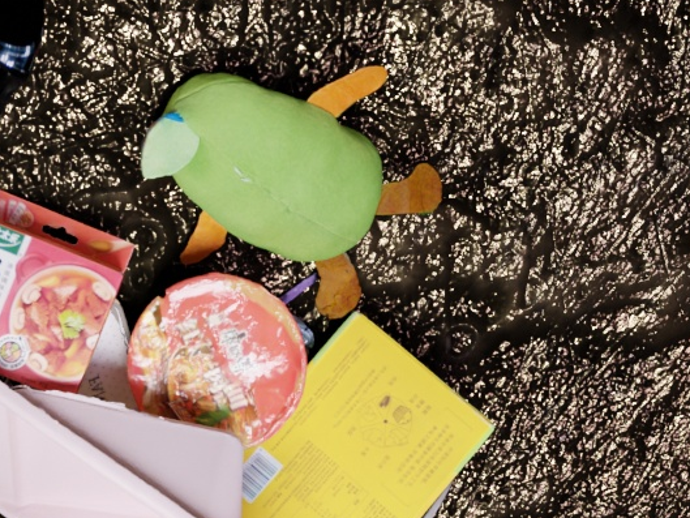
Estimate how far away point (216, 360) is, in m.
0.90
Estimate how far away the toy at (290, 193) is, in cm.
93.4
